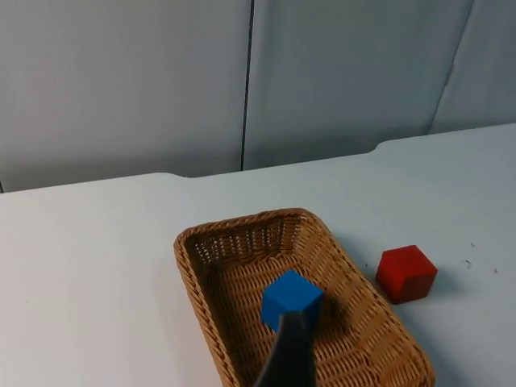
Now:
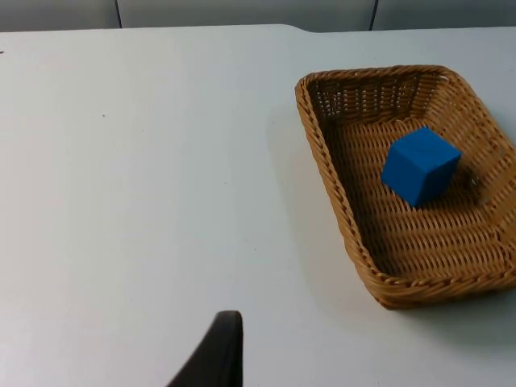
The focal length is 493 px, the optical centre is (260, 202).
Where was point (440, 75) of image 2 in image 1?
[300, 216]
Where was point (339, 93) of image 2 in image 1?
[215, 241]
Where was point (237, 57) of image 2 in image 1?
[119, 211]
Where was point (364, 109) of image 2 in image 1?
[240, 252]
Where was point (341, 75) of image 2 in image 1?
[214, 227]
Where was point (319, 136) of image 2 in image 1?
[198, 292]
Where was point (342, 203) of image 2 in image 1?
[223, 360]
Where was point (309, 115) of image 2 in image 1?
[188, 272]
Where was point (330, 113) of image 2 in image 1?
[210, 260]
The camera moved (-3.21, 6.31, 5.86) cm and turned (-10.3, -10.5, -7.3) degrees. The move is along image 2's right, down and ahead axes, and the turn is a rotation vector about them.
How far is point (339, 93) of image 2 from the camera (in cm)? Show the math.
Match in image 1: (215, 241)
Lens distortion: small
With the camera's turn undone = (215, 241) rotated by (10.3, 10.5, 7.3) degrees = (307, 152)
Disparity in y = 152 − 93 = 59 px
Pixels from centre = 152 − 202 = -50 px
Depth = (focal length × move down − pixels from centre × move ahead) ÷ disparity = (493 × 6.31 − (-50) × 5.86) ÷ 59 = (3110.83 − (-293)) ÷ 59 = 3403.83 ÷ 59 = 57.7 cm
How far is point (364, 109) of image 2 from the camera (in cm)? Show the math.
Match in image 1: (240, 252)
Lens distortion: small
With the camera's turn undone = (240, 252) rotated by (10.3, 10.5, 7.3) degrees = (330, 166)
Disparity in y = 166 − 109 = 57 px
Pixels from centre = 166 − 202 = -36 px
Depth = (focal length × move down − pixels from centre × move ahead) ÷ disparity = (493 × 6.31 − (-36) × 5.86) ÷ 57 = (3110.83 − (-210.96)) ÷ 57 = 3321.79 ÷ 57 = 58.3 cm
